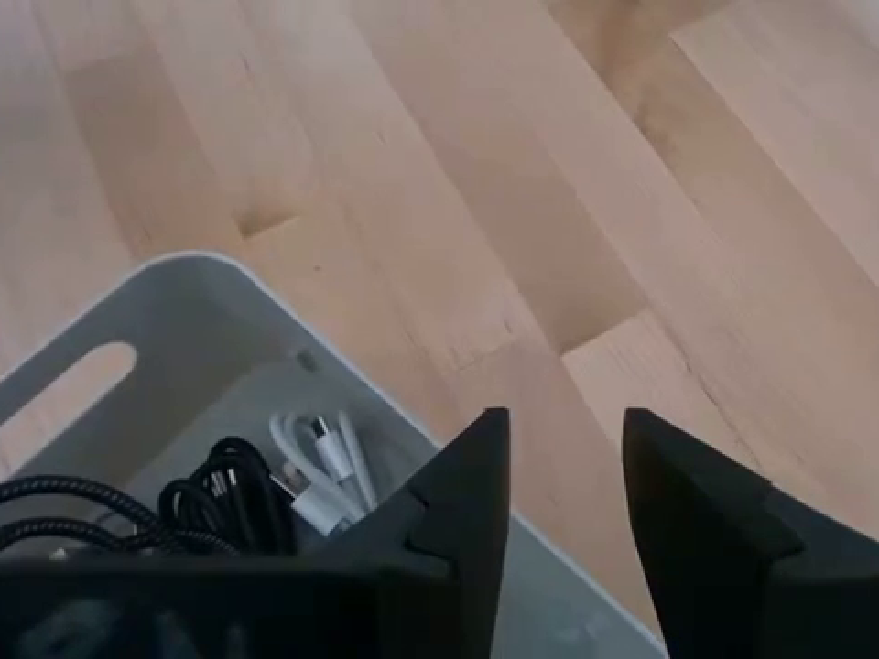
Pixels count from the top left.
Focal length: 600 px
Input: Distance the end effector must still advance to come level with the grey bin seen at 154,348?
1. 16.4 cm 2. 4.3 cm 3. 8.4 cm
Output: 3. 8.4 cm
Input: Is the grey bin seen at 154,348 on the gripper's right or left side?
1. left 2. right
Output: 1. left
